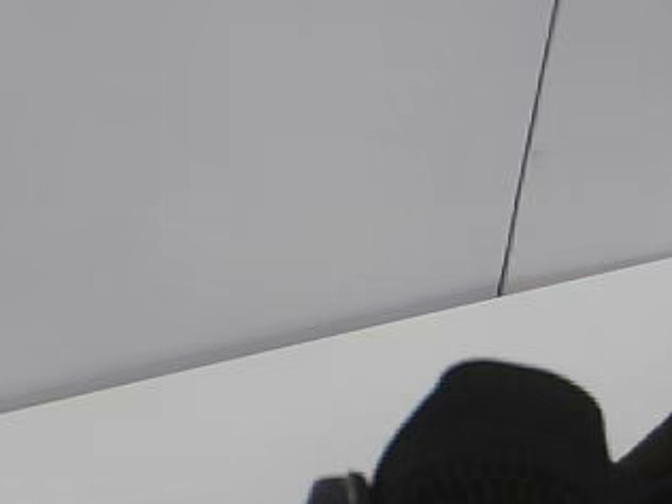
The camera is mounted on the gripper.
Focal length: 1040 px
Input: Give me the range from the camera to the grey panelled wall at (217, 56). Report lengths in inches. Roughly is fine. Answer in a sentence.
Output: In camera coordinates, the grey panelled wall at (217, 56) has a depth of 19 inches.
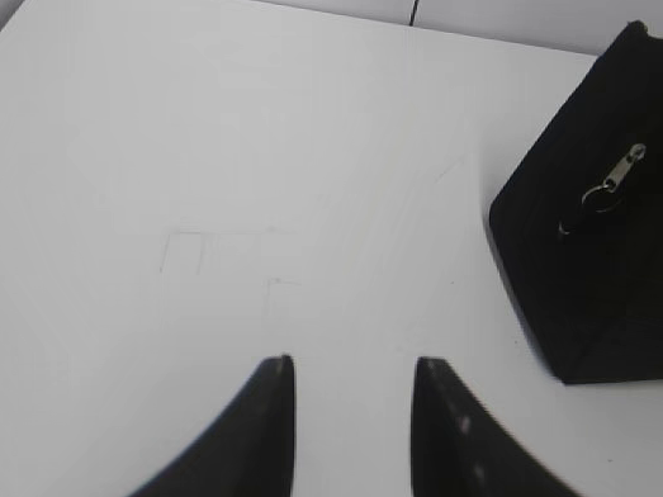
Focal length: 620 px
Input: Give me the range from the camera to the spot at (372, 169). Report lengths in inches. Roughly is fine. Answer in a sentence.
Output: In camera coordinates, the spot at (372, 169) has a depth of 17 inches.
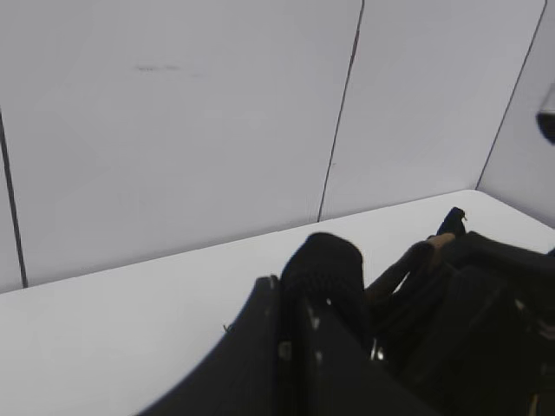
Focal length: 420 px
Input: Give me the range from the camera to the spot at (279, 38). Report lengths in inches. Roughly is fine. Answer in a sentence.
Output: In camera coordinates, the spot at (279, 38) has a depth of 19 inches.
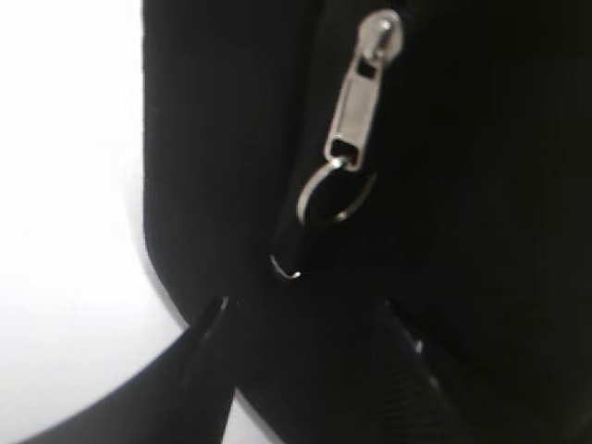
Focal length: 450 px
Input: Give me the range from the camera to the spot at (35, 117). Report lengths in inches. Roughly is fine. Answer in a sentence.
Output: In camera coordinates, the spot at (35, 117) has a depth of 11 inches.
